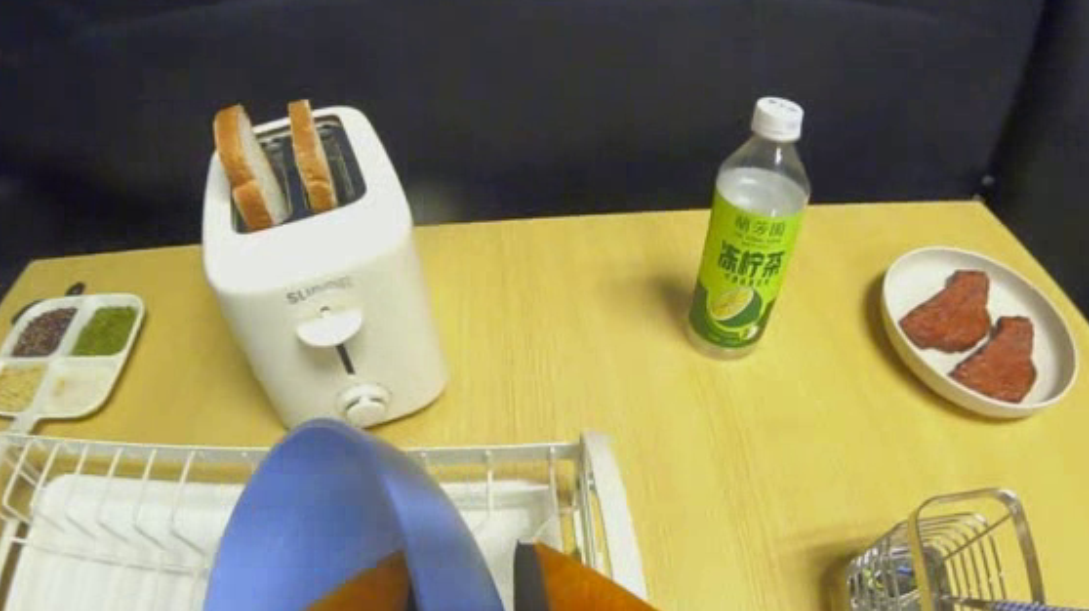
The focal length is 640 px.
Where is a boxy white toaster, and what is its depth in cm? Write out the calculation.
Position in the image: (319, 278)
Opposite edges: (219, 301), (415, 247)
Span in pixels = sqrt((415 - 219)**2 + (301 - 247)**2) = 203 px
Physical span ~ 10.8 cm
Depth = focal length * physical span / span in pixels = 640 * 10.8 / 203 = 34.0 cm
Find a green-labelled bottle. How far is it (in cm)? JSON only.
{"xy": [760, 180], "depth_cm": 34.9}
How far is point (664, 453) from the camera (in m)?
0.39
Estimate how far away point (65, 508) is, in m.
0.34
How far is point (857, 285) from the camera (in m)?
0.50
